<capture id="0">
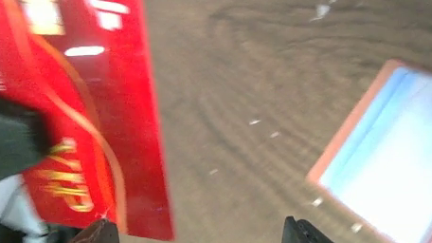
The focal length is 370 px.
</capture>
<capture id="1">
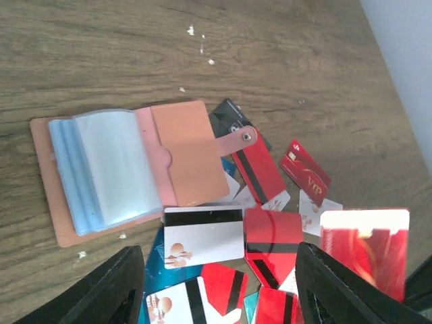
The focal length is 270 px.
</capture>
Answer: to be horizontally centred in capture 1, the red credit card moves left.
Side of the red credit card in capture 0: left.
